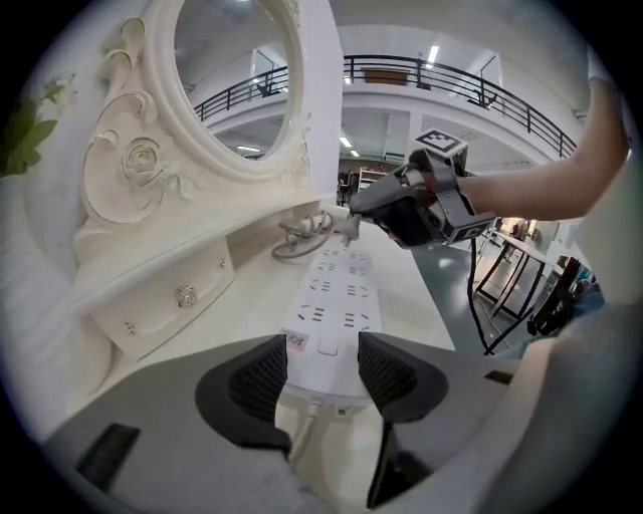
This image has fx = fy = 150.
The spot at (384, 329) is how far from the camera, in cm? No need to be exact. Roughly 14 centimetres
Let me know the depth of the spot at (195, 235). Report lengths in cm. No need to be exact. Roughly 13 centimetres
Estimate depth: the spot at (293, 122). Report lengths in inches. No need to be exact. Roughly 16 inches
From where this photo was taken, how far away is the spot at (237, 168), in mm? Roughly 268 millimetres
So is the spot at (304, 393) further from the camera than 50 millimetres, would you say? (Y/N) Y
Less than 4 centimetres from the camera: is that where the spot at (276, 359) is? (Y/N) N
